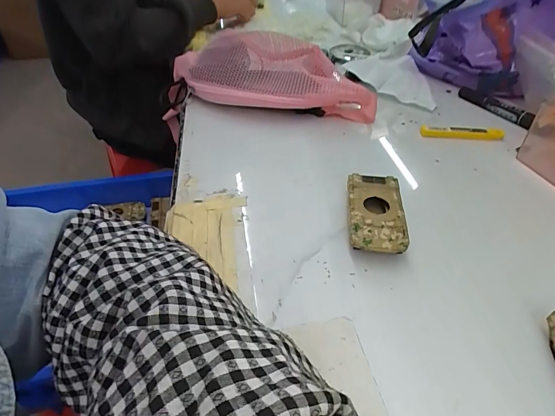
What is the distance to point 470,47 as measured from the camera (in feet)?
1.688

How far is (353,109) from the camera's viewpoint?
0.496m

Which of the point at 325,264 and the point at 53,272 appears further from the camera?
the point at 325,264

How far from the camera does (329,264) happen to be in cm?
31.2

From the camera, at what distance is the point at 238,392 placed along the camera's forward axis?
125 mm

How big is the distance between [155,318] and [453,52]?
0.601m

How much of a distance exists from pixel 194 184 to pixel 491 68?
0.468 meters

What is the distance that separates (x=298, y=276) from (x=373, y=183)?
12.4cm

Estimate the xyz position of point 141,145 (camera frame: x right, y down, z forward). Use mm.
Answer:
(-325, -150, 842)

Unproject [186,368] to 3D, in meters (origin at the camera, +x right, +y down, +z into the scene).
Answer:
(-0.035, 0.061, 0.135)

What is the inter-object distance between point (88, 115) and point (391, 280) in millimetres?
842

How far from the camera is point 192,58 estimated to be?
52.9 centimetres

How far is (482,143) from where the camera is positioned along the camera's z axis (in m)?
0.452

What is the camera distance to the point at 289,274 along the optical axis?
0.999ft

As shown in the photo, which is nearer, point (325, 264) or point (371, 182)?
point (325, 264)

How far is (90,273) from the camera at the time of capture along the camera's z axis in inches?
8.74

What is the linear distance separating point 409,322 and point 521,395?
0.260ft

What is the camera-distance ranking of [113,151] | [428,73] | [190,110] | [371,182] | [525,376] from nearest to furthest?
[525,376] → [371,182] → [190,110] → [428,73] → [113,151]

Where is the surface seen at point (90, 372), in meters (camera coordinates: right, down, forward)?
(-0.107, 0.094, 0.203)

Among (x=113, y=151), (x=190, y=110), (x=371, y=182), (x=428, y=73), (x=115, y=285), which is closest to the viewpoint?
(x=115, y=285)

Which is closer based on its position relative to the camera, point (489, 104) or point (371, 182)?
point (371, 182)

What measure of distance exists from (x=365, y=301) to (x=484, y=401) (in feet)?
0.322

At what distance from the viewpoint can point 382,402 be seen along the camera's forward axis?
22.8 centimetres
